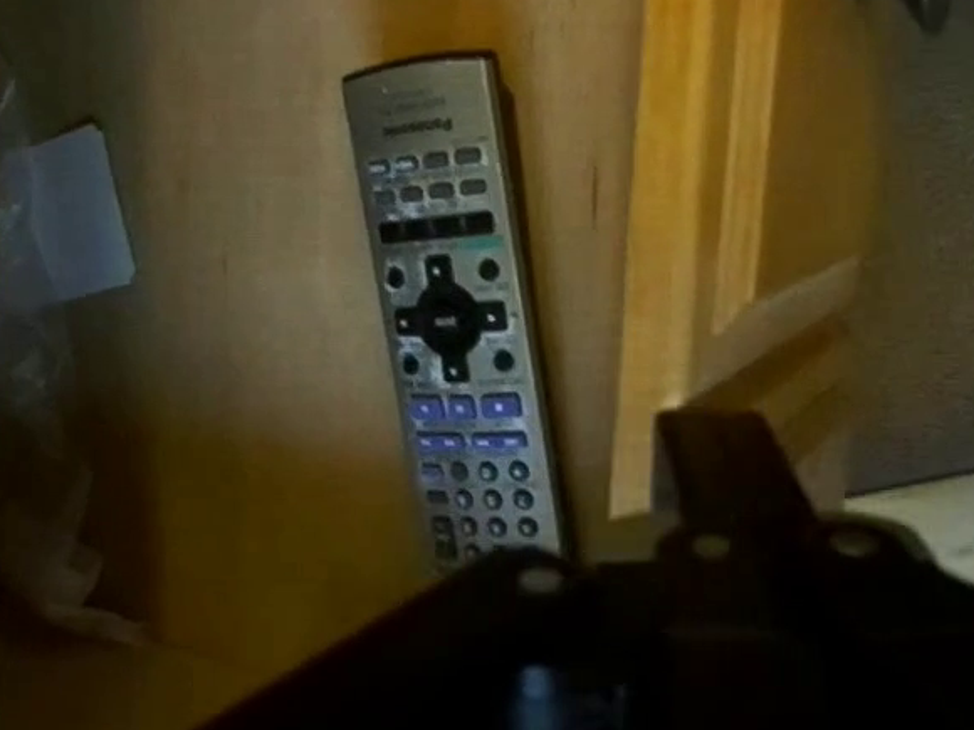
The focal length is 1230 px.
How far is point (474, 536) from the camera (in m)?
0.40
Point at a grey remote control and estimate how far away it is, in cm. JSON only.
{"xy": [425, 103], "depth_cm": 36.5}
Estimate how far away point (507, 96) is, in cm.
37.6
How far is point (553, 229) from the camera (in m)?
0.38
